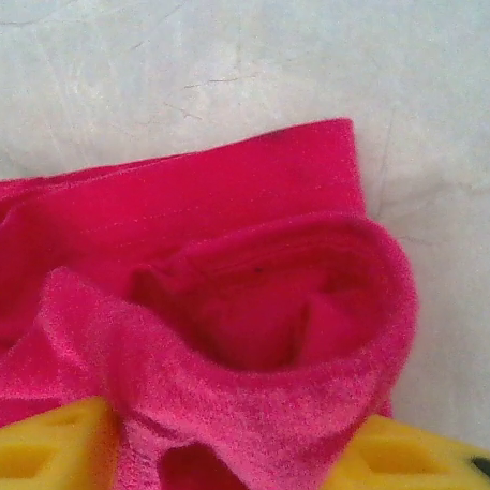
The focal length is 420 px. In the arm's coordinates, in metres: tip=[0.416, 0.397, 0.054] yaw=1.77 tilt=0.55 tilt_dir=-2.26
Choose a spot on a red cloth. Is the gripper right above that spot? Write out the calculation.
Red cloth: pixel (217, 290)
Where the gripper would land: (242, 373)
Error right in the image ≈ -0.005 m
Error up in the image ≈ 0.026 m
Image right, in the arm's axes = (cos(yaw), sin(yaw)) = (cos(1.77), sin(1.77)) = (-0.198, 0.980)
Image up, in the arm's axes = (-sin(yaw), cos(yaw)) = (-0.980, -0.198)
Move = error right * image right + error up * image up = -0.005 * (-0.198, 0.980) + 0.026 * (-0.980, -0.198) = (-0.024, -0.010) m
Goal = tip + move = (0.416, 0.397) + (-0.024, -0.010) = (0.392, 0.387) m
Length of the move = sqrt((-0.024)^2 + (-0.010)^2) = 0.026 m
Lined up (within 0.02 m)? 0.026 >= 0.02, so no
